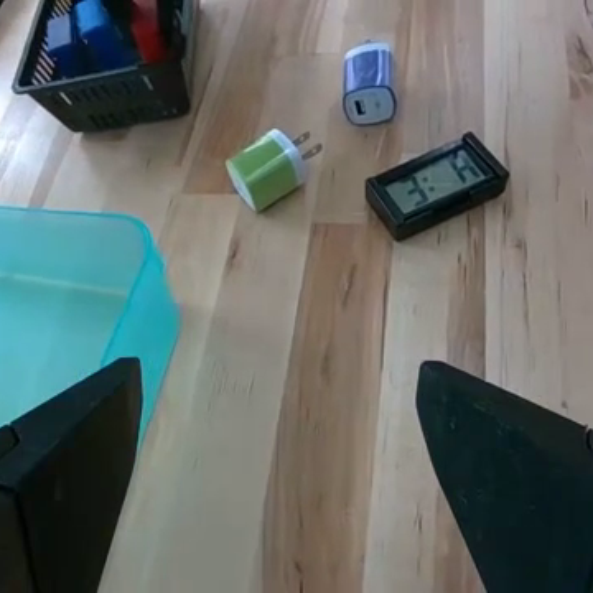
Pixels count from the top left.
Which of the two, the translucent green rectangular tray at pixel (117, 262) or the lavender plug block at pixel (368, 83), is farther from the gripper's fingertips right now?
lavender plug block
Versus the green-and-white plug block at pixel (267, 168), is the lavender plug block at pixel (368, 83) further right or further left in the image?
right
Moving 10 inches along the pointing direction, do the gripper's fingertips undershoot the green-and-white plug block at pixel (267, 168)? (Y/N)
N
Does the translucent green rectangular tray at pixel (117, 262) need to move down or up in the image so that it reaches the green-and-white plug block at pixel (267, 168)?
up
